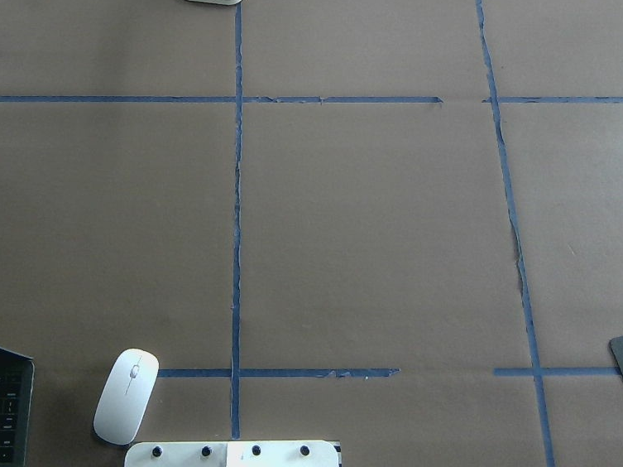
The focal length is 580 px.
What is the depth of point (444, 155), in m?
0.866
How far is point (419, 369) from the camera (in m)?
0.759
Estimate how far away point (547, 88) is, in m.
0.902
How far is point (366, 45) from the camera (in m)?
0.933
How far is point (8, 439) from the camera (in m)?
0.712
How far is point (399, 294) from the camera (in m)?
0.792
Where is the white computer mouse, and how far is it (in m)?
(131, 378), 0.729 m
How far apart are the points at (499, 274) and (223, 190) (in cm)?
40.3
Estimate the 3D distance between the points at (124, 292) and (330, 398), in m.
0.306
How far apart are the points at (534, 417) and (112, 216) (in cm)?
62.0
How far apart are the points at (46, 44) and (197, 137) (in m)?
0.296
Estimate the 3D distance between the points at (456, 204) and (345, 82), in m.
0.248
